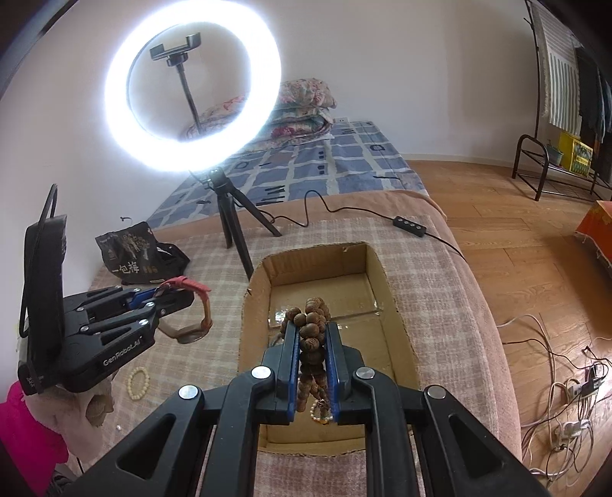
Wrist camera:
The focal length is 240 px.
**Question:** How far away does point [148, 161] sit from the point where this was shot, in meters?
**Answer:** Around 0.275 meters.

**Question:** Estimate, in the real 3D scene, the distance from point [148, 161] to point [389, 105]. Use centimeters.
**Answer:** Around 150.1 centimeters, point to point.

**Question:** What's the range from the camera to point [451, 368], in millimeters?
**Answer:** It's about 232 millimeters away.

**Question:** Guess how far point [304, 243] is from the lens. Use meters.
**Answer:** That's 0.450 meters.

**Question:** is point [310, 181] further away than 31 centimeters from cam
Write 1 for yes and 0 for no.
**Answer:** 1

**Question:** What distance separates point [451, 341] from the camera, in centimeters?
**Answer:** Point [451, 341] sits about 25.7 centimeters away.

